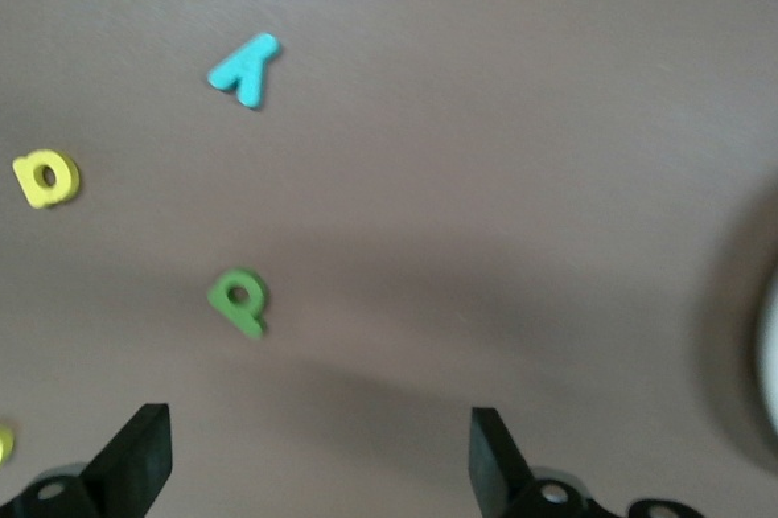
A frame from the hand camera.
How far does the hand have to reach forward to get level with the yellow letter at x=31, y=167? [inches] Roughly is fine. The yellow letter at x=31, y=167 is 3 in ahead.
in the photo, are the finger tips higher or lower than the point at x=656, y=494 The finger tips are higher in the photo.
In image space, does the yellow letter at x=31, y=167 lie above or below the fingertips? The yellow letter at x=31, y=167 appears above the fingertips in the photo.
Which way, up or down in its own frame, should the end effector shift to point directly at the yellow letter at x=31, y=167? Shift up.
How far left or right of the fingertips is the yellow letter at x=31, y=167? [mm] It's 142 mm to the left.
